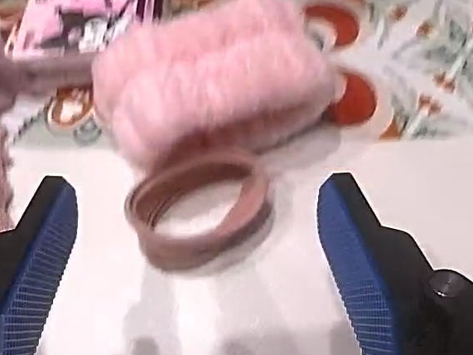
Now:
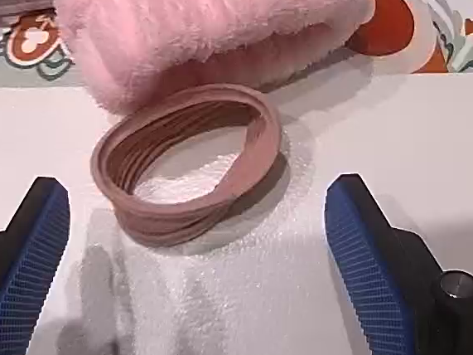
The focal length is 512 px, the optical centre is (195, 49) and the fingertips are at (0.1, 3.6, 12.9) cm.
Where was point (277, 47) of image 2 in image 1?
[265, 121]
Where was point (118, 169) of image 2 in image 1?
[144, 211]
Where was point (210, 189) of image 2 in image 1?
[214, 226]
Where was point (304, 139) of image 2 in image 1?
[286, 191]
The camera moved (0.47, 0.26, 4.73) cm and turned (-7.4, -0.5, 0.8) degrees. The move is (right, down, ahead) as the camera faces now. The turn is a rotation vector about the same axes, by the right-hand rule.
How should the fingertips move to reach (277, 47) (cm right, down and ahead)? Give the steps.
In image 1: (265, 121)
Lens distortion: small
Without the rotation = (265, 121) rotated by (7.4, 0.5, -0.8) degrees = (269, 53)
Parallax in x = 269 − 277 = -8 px, too small to triangulate
Estimated depth ≈ 14.0 cm
Right of the camera = (x − centre x) × depth ÷ focal length = (277 − 195) × 14.0 ÷ 512 = 2.2 cm
Down from the camera = (y − centre y) × depth ÷ focal length = (47 − 49) × 14.0 ÷ 512 = -0.1 cm
Offset = (right, down, depth) − fingertips = (2.2, -0.1, 14.0) − (0.1, 3.6, 12.9) = (2.1, -3.7, 1.1) cm
Between the fingers? no
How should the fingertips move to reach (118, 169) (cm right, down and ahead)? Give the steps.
In image 1: (144, 211)
Lens distortion: small
Without the rotation = (144, 211) rotated by (7.4, 0.5, -0.8) degrees = (152, 141)
Parallax in x = 152 − 118 = 34 px
Pixels from centre = 152 − 195 = -43 px
Depth = (focal length × move right − pixels from centre × move ahead) ÷ parallax = (512 × 0.47 − (-43) × 4.73) ÷ 34 = (240.64 − (-203.39)) ÷ 34 = 444.03 ÷ 34 = 13.1 cm
Right of the camera = (x − centre x) × depth ÷ focal length = (118 − 195) × 13.1 ÷ 512 = -2.0 cm
Down from the camera = (y − centre y) × depth ÷ focal length = (169 − 49) × 13.1 ÷ 512 = 3.1 cm
Offset = (right, down, depth) − fingertips = (-2.0, 3.1, 13.1) − (0.1, 3.6, 12.9) = (-2.1, -0.5, 0.2) cm
Between the fingers? maybe
